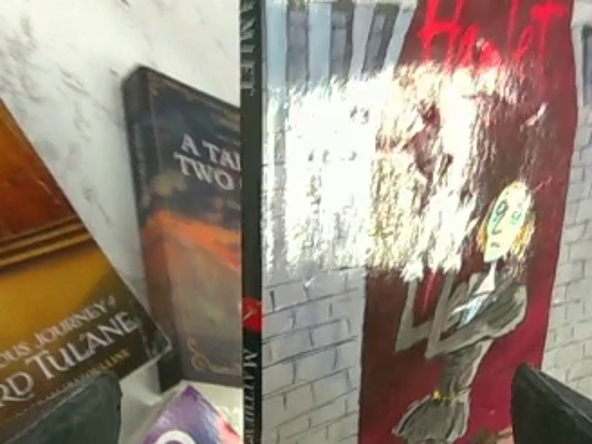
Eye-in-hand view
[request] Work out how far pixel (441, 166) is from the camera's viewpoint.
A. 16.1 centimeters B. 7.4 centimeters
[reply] A
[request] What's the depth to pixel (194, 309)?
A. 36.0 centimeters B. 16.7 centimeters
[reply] A
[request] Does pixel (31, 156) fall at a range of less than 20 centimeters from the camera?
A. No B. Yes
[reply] A
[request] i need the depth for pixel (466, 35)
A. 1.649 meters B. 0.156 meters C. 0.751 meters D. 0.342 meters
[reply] B
